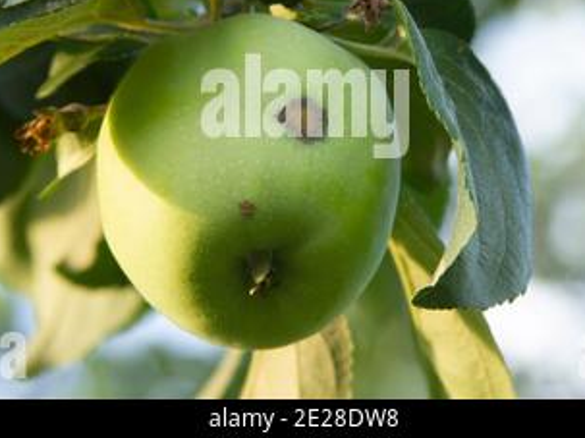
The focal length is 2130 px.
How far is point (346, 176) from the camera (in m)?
0.43
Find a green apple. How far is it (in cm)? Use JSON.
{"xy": [242, 191], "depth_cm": 42.1}
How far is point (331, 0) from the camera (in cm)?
49.6
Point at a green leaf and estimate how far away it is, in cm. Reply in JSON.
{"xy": [483, 178], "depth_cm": 45.3}
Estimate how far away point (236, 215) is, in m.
0.42
